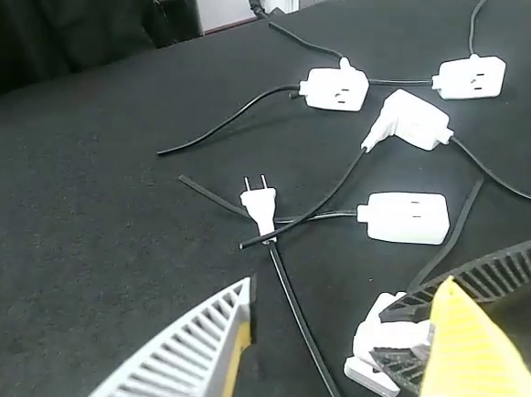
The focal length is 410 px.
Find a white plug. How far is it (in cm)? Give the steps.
Location: (330, 88)
Edge pixels: (305, 80), (368, 87)
Span in the image = √((368 - 305)² + (87 - 80)²) = 63 px
Physical span ≈ 5.2 cm
Depth = focal length × physical span / span in the image = 410 × 5.2 / 63 = 33.8 cm
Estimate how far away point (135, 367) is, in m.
0.088
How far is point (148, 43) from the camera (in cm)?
48.4
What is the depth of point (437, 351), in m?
0.096
